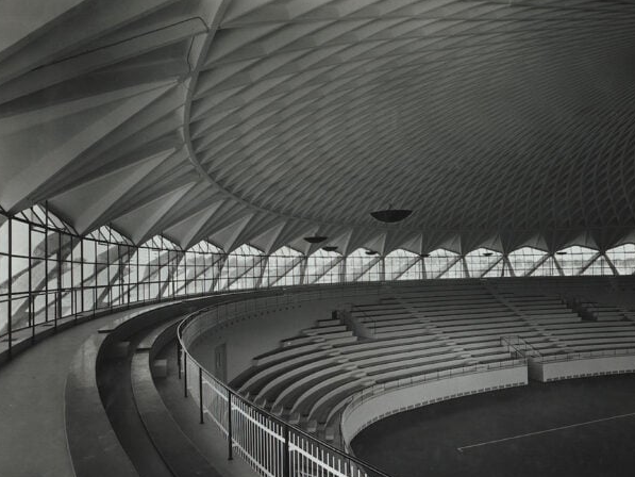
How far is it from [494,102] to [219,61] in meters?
15.5

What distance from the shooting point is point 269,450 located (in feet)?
21.5

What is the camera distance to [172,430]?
6.61 meters

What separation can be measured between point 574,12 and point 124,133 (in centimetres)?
1521

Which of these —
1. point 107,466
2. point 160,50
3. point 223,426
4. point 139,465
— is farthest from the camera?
point 160,50

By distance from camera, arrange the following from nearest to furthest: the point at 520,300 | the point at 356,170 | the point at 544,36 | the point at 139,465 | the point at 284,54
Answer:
the point at 139,465, the point at 284,54, the point at 544,36, the point at 356,170, the point at 520,300

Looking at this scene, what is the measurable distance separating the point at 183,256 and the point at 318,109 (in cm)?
2172

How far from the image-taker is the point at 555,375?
3051cm

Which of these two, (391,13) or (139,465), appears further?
(391,13)

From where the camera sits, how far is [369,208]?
126 ft

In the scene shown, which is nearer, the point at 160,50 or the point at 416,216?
the point at 160,50

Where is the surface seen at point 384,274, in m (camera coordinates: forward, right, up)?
(53.83, 8.00, -4.25)

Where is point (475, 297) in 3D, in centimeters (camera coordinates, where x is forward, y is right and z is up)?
(4159, 1466, -546)

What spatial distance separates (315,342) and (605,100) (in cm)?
2226

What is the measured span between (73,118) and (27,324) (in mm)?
11375

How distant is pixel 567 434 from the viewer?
19.4 m

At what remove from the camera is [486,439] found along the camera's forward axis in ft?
62.7

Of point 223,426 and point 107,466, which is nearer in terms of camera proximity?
point 107,466

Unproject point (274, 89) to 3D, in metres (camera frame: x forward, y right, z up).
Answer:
(15.61, -1.45, 5.09)

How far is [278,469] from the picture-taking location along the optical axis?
6.50 meters

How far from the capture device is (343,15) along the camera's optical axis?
11782 millimetres

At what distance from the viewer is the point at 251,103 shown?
54.7ft

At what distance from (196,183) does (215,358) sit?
31.8 feet
